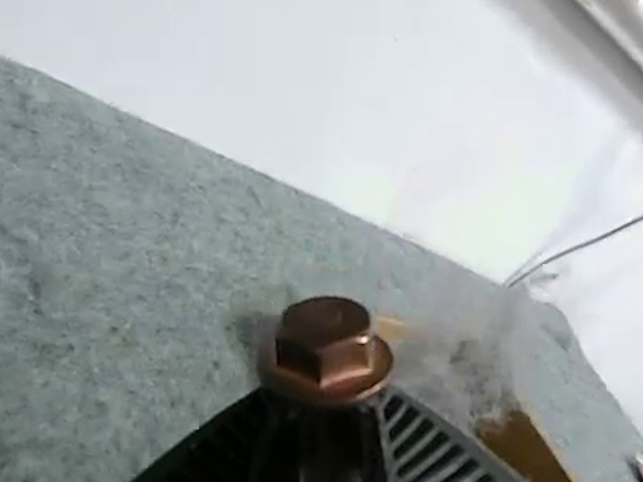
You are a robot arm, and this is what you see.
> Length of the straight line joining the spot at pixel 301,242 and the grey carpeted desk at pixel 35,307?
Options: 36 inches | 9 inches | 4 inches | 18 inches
9 inches
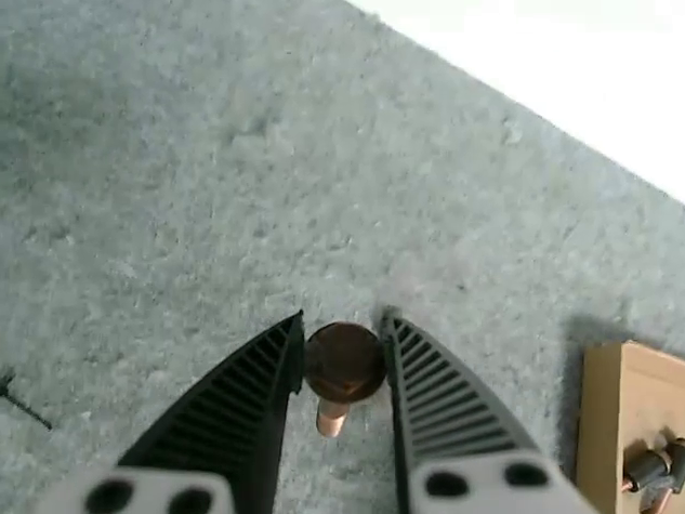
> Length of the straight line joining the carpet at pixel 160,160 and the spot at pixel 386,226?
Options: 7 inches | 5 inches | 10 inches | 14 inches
7 inches
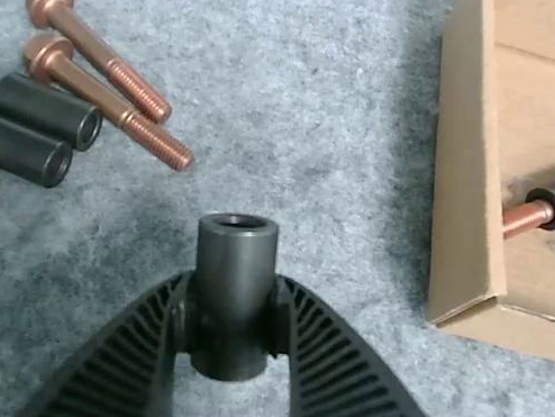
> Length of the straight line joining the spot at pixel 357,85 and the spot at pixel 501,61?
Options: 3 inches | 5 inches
3 inches
